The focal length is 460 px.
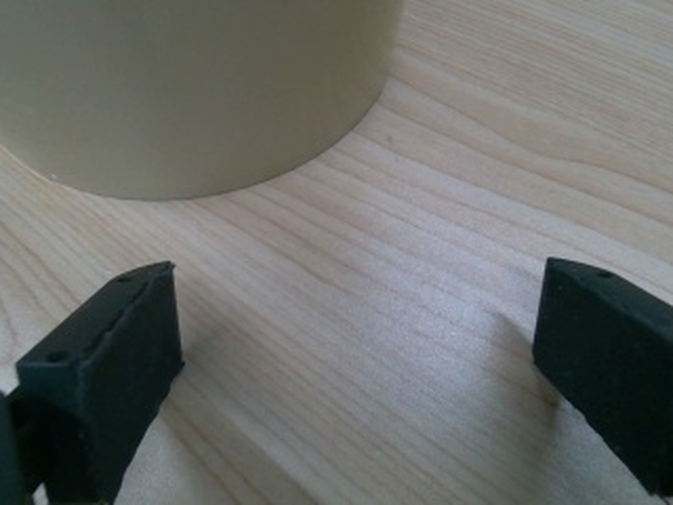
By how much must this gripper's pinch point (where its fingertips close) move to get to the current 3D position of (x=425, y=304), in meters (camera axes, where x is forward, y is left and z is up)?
(-0.005, -0.016, -0.006)

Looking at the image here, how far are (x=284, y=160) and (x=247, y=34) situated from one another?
1.58 inches

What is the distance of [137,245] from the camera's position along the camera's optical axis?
0.113 metres

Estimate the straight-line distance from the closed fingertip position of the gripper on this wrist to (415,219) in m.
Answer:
0.023

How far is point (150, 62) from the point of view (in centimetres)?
8.1

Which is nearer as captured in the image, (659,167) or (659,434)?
(659,434)

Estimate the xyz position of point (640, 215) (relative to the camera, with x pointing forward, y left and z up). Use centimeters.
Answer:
(12.2, -7.9, 1.0)

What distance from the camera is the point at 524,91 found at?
144mm

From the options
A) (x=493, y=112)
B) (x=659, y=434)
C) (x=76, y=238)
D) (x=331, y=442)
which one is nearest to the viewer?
(x=659, y=434)

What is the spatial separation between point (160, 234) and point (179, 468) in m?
0.055

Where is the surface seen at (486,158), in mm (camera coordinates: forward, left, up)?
(130, -42, 26)

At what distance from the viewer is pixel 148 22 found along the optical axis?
7.5cm

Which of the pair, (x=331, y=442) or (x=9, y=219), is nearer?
(x=331, y=442)

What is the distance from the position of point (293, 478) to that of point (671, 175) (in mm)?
127

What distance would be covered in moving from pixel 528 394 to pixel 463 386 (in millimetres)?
14

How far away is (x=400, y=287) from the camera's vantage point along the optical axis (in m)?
0.110

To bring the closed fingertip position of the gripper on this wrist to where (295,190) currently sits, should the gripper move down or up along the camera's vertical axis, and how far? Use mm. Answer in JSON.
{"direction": "up", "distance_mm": 23}

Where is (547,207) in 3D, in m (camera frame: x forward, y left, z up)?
(0.123, -0.056, 0.012)

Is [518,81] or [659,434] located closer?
[659,434]

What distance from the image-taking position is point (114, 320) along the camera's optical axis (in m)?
0.063

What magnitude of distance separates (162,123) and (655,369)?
0.316 feet

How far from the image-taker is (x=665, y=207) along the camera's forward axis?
0.124 meters

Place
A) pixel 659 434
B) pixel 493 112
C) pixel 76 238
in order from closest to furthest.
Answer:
pixel 659 434 → pixel 76 238 → pixel 493 112

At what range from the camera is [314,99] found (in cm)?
10.9

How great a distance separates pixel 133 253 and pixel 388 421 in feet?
0.237

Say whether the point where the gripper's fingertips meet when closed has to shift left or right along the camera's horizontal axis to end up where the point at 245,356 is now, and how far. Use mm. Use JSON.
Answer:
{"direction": "left", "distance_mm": 25}

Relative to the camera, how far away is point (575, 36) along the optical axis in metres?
0.158
